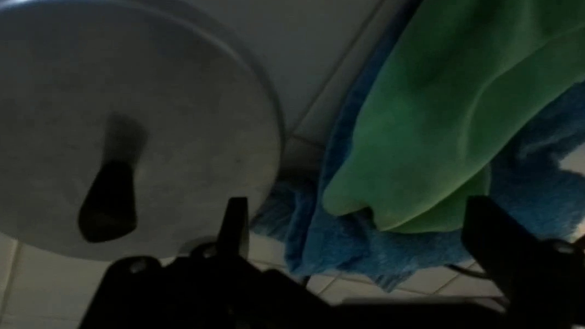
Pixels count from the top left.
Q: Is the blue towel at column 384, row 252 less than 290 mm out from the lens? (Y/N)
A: Y
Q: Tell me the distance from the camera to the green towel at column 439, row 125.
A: 177 mm
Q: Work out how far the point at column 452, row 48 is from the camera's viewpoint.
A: 170 mm
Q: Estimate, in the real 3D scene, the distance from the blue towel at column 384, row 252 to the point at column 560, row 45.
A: 126 mm
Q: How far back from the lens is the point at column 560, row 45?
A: 178 mm
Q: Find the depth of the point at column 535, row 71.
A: 184 mm
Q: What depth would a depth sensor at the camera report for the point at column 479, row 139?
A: 184 mm
